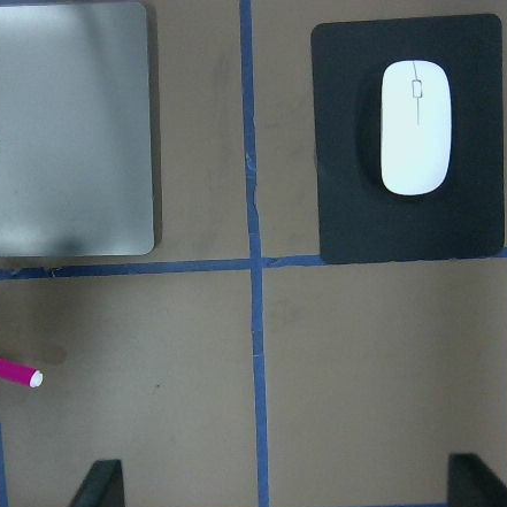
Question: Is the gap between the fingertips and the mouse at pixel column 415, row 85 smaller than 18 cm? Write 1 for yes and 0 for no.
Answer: 0

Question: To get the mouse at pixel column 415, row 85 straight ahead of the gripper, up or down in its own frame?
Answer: up

